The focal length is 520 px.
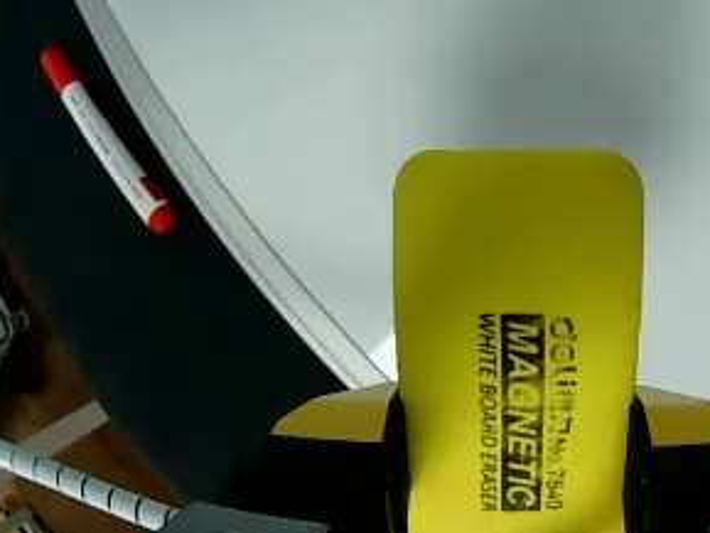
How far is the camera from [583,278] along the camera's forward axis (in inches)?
3.48

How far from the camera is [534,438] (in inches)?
3.71

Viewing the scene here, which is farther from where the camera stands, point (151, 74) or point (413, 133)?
point (151, 74)

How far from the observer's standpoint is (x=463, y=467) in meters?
0.10

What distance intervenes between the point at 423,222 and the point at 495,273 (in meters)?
0.02

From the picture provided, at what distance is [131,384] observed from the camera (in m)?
0.29

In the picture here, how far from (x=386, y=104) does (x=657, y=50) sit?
4.77 inches

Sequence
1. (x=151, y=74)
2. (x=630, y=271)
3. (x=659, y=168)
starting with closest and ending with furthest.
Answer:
(x=630, y=271), (x=659, y=168), (x=151, y=74)

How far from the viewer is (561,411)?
92 millimetres

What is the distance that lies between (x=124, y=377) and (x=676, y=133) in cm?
32.0

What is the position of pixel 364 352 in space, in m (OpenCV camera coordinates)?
(0.003, 0.039, 0.236)

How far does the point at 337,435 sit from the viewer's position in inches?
3.67

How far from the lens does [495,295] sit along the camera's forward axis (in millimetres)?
94

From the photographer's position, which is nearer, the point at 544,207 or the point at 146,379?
the point at 544,207

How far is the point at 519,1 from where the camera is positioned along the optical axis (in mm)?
191

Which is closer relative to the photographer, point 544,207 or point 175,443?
point 544,207

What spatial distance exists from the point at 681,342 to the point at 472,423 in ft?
0.52

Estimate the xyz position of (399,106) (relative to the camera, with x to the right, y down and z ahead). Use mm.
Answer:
(18, -67, 213)

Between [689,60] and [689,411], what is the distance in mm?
170

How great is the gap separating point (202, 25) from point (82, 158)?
0.354 ft

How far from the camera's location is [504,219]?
92 millimetres

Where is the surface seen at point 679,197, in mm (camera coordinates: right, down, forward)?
(136, -26, 187)

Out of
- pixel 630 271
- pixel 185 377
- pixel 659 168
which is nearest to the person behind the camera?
pixel 630 271
